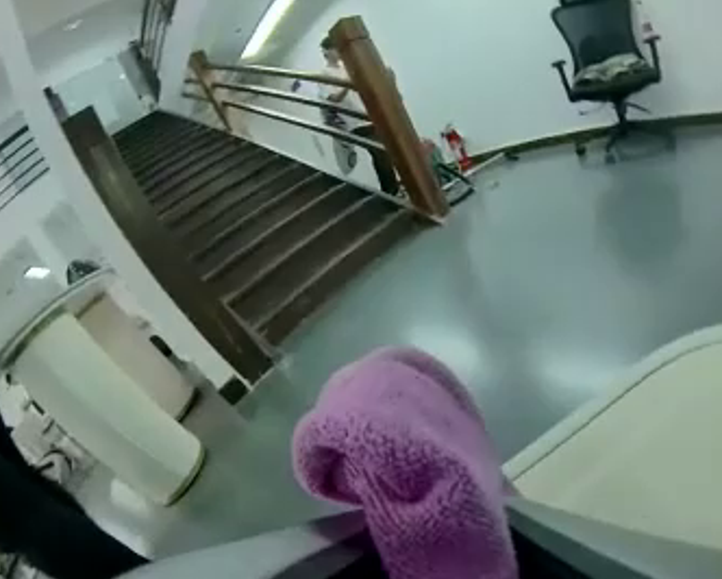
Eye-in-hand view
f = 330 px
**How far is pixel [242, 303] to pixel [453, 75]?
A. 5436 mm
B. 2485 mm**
B. 2485 mm

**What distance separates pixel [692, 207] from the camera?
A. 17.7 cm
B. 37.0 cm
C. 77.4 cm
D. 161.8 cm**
C. 77.4 cm

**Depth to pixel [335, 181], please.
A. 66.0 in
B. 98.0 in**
B. 98.0 in

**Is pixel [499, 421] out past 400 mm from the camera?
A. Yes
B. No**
A. Yes

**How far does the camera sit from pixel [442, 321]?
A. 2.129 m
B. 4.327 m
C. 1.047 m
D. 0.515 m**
C. 1.047 m

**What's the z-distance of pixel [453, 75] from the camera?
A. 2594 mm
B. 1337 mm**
A. 2594 mm

